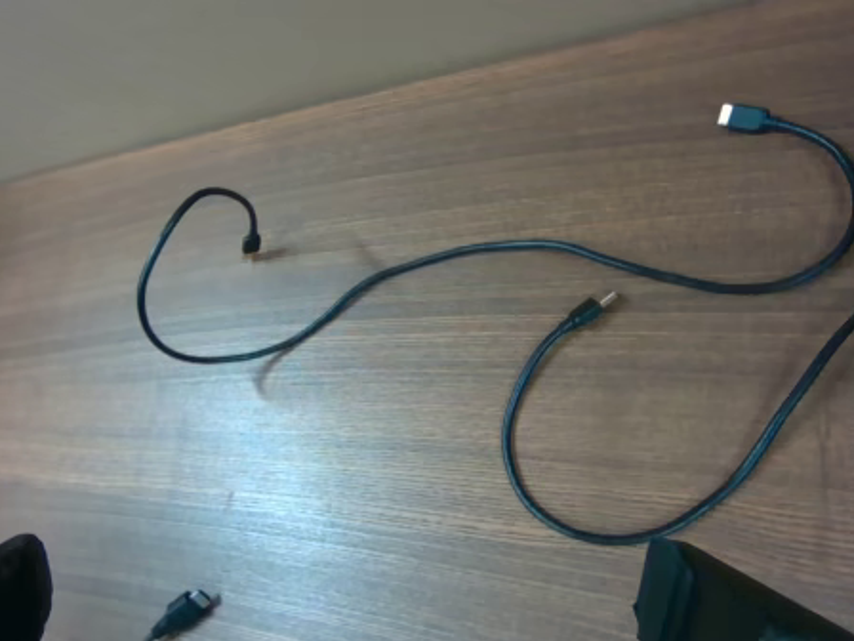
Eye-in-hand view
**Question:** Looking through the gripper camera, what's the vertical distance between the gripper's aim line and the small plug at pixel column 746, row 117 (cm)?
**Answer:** up: 3.9 cm

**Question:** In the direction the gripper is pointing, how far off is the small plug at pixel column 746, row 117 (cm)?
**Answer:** 35.4 cm

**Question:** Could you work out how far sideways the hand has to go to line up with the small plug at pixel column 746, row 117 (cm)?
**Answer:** right: 25.2 cm

